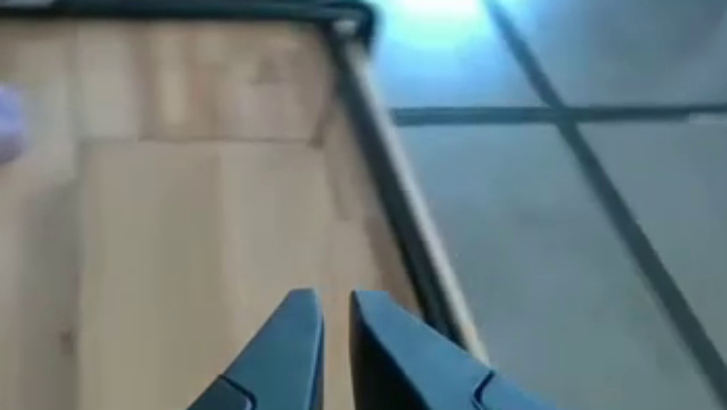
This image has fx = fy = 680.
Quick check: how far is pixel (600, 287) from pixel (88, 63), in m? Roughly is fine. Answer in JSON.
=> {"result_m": 1.5}
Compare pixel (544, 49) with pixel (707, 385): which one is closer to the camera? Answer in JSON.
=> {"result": "pixel (707, 385)"}
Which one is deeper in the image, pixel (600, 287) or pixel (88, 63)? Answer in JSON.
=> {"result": "pixel (600, 287)"}
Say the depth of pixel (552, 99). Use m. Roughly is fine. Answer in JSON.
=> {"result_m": 2.2}
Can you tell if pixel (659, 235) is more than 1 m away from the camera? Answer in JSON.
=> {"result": true}
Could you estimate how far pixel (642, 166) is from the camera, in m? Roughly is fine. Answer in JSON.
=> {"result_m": 2.1}
